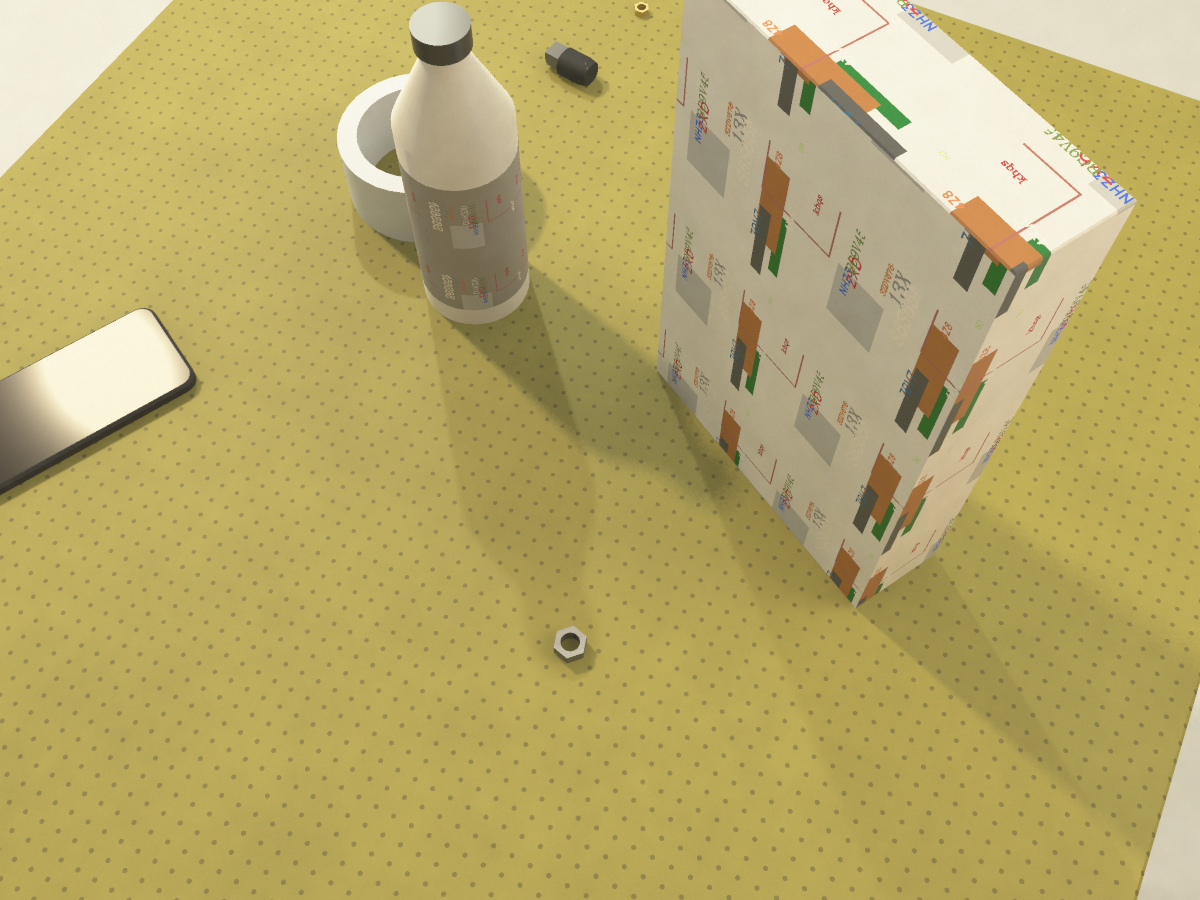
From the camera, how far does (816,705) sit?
0.650 metres

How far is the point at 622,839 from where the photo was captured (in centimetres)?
61.7

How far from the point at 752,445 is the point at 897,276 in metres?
0.219

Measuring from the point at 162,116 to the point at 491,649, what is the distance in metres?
0.453

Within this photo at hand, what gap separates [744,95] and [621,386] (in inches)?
10.53

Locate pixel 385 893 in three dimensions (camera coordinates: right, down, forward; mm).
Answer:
(-104, 216, 605)

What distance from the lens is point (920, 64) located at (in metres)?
0.462

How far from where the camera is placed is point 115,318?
2.524 ft

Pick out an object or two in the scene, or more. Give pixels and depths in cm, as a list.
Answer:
- bottle (461, 172): 64.7 cm
- plug (571, 64): 85.2 cm

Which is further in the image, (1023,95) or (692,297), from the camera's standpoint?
(1023,95)

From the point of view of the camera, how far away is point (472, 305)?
0.750 m

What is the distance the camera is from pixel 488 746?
2.099 feet

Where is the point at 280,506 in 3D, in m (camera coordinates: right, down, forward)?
(-0.182, 0.032, 0.706)

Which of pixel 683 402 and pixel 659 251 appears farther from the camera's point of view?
pixel 659 251

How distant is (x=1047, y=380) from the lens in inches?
29.42

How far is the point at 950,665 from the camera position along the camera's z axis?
2.167 ft

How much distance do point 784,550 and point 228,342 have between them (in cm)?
35.9
